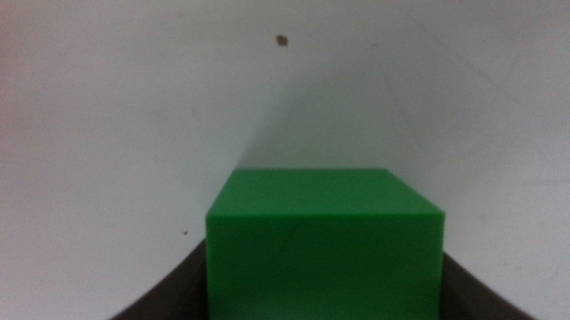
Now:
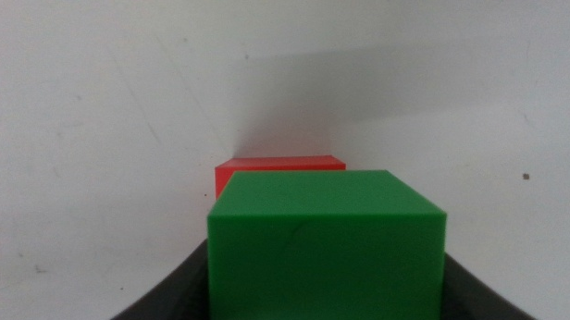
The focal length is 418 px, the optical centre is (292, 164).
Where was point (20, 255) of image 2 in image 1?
out of view
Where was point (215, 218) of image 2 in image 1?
on the gripper
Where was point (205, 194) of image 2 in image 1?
out of view
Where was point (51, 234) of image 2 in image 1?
out of view
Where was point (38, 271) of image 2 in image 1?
out of view
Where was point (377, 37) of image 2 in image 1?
out of view
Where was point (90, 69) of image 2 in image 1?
out of view
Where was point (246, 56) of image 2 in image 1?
out of view
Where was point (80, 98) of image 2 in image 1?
out of view
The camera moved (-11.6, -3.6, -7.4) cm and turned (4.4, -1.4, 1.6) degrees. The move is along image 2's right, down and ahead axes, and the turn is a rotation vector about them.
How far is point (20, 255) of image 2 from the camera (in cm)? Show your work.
In image 1: out of view, so can't triangulate
Depth by eye ≈ 20.8 cm
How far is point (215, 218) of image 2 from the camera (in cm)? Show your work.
In image 1: it moves with the camera, so can't triangulate
Depth by eye ≈ 9.6 cm
